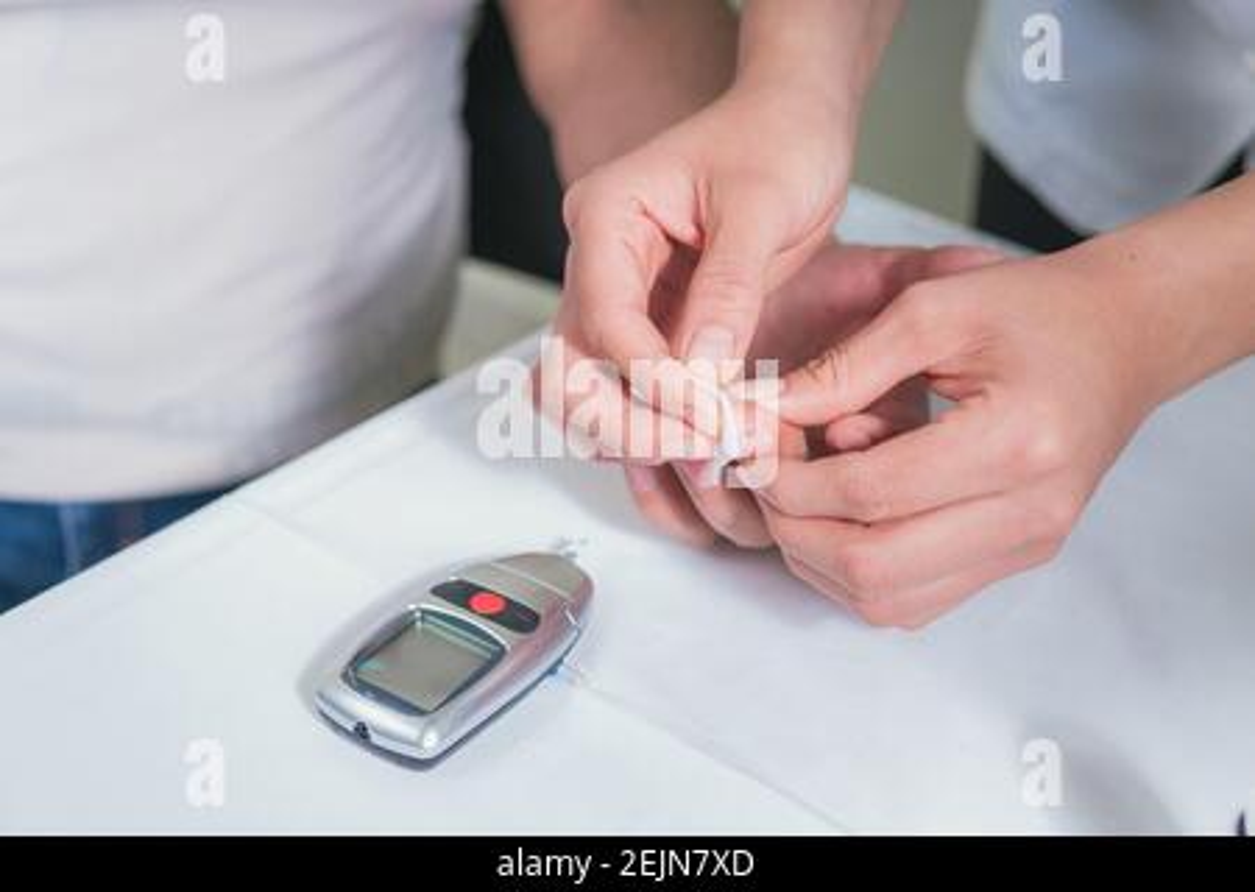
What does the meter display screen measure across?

I'd say 27 mm.

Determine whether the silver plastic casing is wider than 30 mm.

yes

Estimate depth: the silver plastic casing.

It's about 660 mm away.

